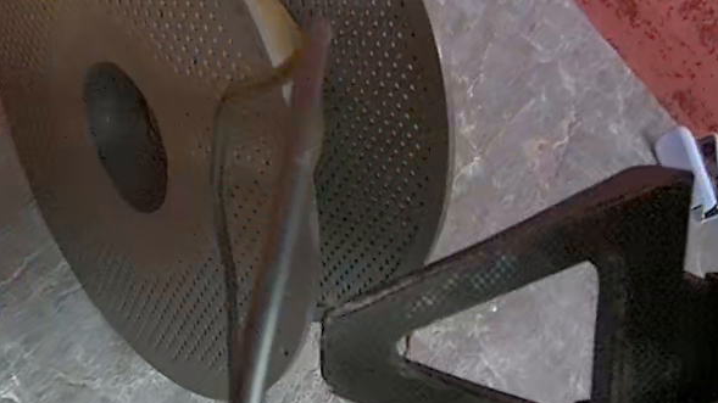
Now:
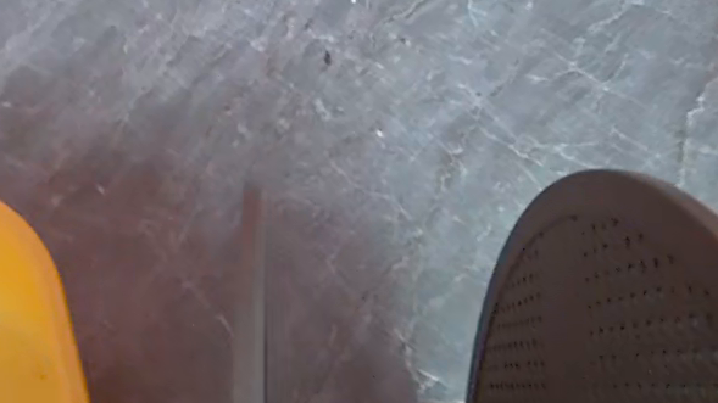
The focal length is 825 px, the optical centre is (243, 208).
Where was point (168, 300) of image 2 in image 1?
out of view
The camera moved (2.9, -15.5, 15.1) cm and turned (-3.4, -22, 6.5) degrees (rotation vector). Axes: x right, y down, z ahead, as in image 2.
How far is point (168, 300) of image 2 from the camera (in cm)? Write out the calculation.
Same point in image 1: out of view, so can't triangulate
Estimated depth ≈ 29.8 cm
